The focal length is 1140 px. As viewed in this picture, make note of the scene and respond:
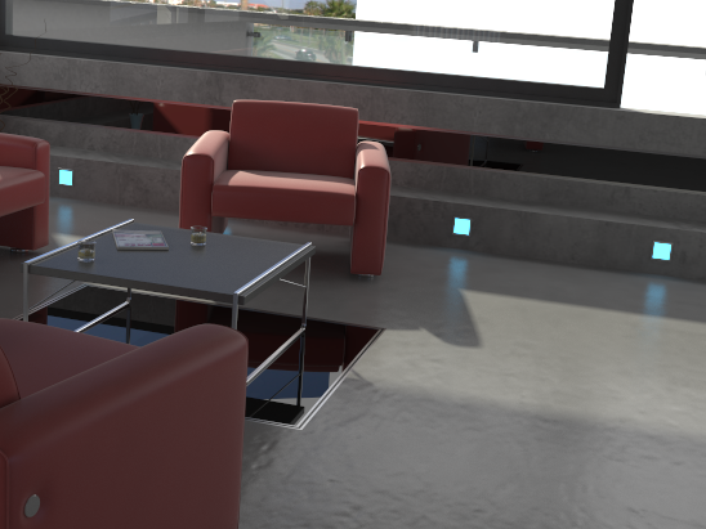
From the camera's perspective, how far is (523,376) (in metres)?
5.12

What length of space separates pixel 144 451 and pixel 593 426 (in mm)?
2298

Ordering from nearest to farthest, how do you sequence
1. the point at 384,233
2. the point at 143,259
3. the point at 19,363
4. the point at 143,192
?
the point at 19,363, the point at 143,259, the point at 384,233, the point at 143,192

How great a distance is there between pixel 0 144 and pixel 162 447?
156 inches

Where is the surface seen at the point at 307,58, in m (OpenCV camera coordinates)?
(-0.33, -1.47, 8.10)

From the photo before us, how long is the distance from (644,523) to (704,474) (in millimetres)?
545

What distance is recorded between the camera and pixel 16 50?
8584 millimetres

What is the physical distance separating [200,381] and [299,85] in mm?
5176

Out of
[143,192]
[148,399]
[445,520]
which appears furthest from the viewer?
[143,192]

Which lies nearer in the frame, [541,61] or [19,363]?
[19,363]

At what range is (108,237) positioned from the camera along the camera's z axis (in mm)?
5288

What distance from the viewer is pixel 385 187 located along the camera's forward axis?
6397 mm

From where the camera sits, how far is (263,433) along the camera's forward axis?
168 inches

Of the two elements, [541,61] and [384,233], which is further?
[541,61]

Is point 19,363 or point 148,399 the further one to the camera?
point 19,363

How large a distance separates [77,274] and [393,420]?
1416 millimetres

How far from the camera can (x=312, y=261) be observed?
6.88m

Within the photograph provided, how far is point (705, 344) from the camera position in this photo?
5.82m

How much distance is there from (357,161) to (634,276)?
1.90 meters

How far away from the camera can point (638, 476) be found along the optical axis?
4136 millimetres

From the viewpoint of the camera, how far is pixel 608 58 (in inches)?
297

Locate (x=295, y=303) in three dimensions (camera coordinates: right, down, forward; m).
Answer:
(-0.30, 0.20, 5.98)

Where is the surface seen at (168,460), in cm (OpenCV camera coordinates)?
(-48, 50, 294)
